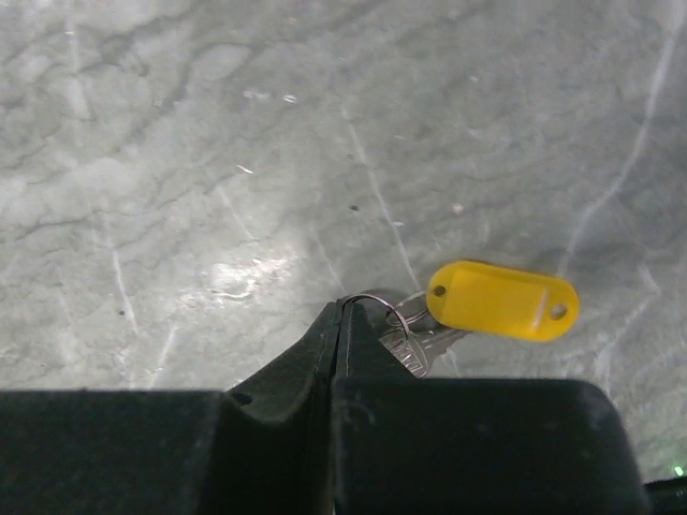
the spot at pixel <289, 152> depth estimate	13.3 cm
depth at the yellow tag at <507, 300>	13.7 cm
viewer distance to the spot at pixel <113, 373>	17.2 cm
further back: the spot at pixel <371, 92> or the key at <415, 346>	the key at <415, 346>
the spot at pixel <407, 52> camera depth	12.0 cm
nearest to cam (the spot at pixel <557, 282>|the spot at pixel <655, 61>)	the spot at pixel <655, 61>
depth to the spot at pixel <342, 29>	11.9 cm
